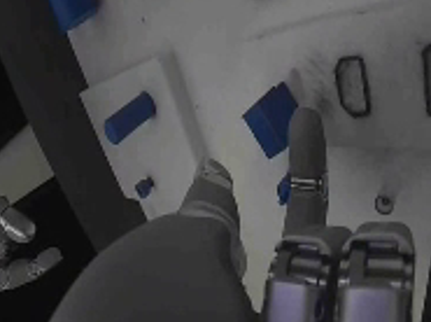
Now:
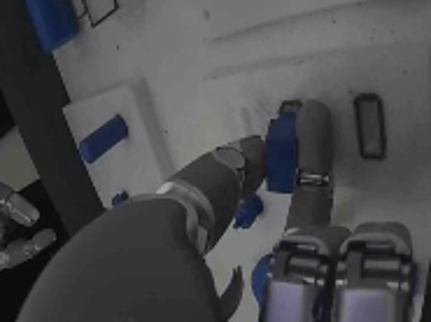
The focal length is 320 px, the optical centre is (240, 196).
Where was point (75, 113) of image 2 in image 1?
[95, 97]
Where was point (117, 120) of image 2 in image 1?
[143, 97]
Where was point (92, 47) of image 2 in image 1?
[113, 24]
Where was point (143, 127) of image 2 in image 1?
[173, 102]
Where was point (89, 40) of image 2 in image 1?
[111, 16]
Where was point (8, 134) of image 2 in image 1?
[17, 135]
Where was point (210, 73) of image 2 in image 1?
[253, 35]
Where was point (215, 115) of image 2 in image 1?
[259, 80]
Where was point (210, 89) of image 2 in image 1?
[255, 51]
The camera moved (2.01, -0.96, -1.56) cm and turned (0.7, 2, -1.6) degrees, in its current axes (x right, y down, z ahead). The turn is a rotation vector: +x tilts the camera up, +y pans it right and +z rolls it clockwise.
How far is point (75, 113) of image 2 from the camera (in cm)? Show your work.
In image 1: (95, 97)
Lens distortion: too large to triangulate
Depth by eye ≈ 29.7 cm
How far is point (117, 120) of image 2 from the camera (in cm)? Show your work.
In image 1: (143, 97)
Lens distortion: too large to triangulate
Depth by eye ≈ 23.8 cm
